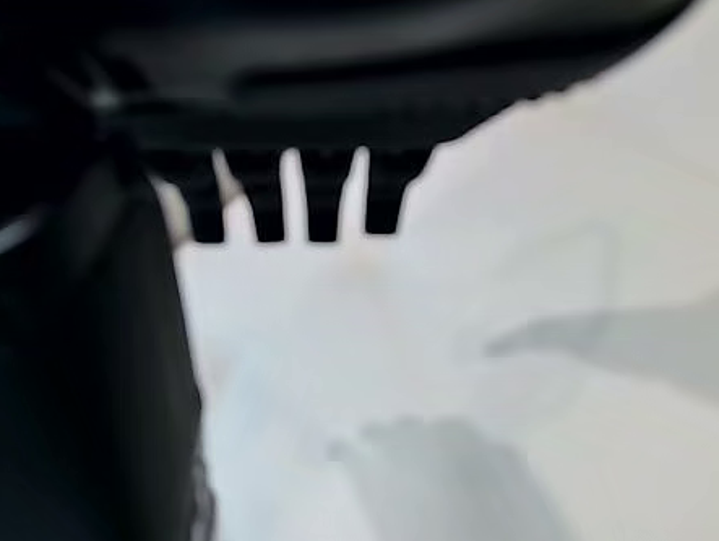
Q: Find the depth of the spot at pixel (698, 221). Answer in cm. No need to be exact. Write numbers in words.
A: twenty-six centimetres
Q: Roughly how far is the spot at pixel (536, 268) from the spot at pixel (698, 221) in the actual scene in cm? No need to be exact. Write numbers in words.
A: eight centimetres
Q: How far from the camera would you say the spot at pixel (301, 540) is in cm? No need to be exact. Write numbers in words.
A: thirty-three centimetres
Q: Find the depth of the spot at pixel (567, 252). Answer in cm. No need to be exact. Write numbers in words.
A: thirty centimetres
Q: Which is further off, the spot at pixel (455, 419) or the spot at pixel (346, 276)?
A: the spot at pixel (346, 276)
